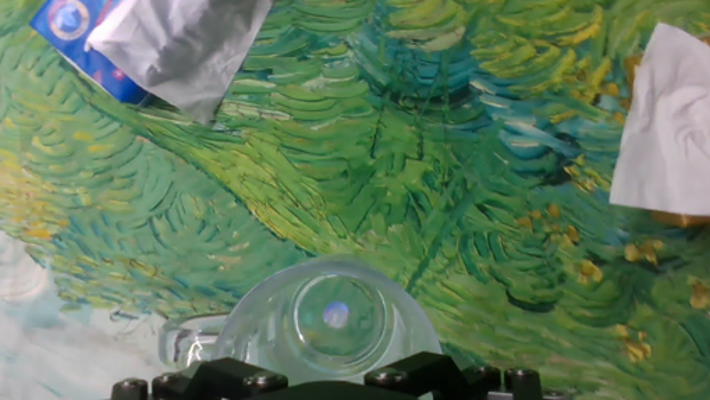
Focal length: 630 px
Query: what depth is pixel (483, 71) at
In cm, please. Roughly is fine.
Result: Approximately 53 centimeters.
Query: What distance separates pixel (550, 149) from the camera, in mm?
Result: Approximately 532 millimeters.
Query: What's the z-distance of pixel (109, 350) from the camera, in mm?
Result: Approximately 545 millimeters.
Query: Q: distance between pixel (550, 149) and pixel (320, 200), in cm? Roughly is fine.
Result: Approximately 20 centimeters.
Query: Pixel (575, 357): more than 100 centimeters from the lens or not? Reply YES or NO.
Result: NO.
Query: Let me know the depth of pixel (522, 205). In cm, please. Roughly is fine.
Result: Approximately 54 centimeters.
